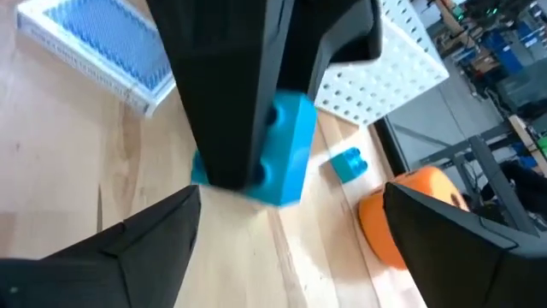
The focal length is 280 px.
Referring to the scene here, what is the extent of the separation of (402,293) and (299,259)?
5.70 inches

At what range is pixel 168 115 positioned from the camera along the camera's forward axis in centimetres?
20.9

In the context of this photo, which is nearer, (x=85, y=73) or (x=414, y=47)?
(x=85, y=73)

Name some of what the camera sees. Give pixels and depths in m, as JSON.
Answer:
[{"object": "brick", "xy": [286, 150], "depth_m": 0.079}]

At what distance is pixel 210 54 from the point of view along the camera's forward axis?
0.220 feet

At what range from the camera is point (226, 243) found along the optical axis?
0.193 m

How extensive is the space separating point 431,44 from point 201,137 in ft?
1.189

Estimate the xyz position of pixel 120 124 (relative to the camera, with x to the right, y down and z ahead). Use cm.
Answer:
(-9.9, -1.8, 18.2)

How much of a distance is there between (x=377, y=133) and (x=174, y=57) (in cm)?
39.6

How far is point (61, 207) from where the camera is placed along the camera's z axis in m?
0.144

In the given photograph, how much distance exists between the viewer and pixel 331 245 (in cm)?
25.7

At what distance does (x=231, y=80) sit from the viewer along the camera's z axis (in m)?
0.068

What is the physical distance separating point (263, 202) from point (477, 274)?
0.055 meters

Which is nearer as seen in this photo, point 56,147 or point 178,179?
point 56,147

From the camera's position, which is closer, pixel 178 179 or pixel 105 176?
pixel 105 176

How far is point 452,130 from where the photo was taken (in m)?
3.563

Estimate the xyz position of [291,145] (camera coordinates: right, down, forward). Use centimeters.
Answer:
(0.6, -0.2, 7.9)

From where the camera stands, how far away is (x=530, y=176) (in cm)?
267.7
